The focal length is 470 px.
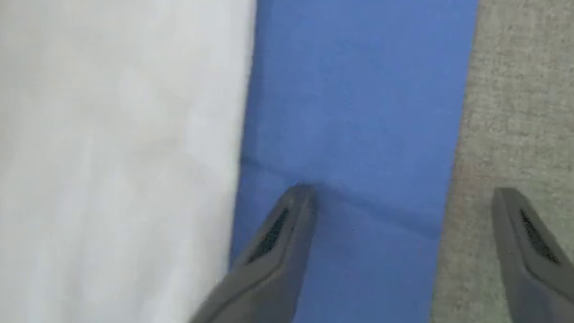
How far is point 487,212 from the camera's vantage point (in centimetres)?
11.1

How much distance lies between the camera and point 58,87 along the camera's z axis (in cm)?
12.5

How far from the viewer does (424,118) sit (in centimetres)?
11.5

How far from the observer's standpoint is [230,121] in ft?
0.391

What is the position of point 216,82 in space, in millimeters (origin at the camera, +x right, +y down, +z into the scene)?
(-17, -19, 121)

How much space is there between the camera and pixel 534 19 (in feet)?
0.387

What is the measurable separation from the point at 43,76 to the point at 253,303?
0.080m

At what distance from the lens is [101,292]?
115mm

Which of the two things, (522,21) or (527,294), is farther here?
(522,21)

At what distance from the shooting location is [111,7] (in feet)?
0.420

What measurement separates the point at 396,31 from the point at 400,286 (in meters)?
0.065

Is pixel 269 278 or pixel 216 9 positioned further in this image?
pixel 216 9

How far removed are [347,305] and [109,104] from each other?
74 mm

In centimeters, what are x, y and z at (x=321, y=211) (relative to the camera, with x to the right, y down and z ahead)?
(0.8, 1.2, 11.4)

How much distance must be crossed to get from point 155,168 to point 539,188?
9.5cm

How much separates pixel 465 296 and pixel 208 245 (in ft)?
0.203

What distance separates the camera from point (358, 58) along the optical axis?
0.390 feet

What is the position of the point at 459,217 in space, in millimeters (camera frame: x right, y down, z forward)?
(43, 14, 112)

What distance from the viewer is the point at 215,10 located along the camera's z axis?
0.125 meters

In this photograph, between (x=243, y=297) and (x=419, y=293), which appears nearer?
(x=243, y=297)

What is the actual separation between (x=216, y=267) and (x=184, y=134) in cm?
3.2
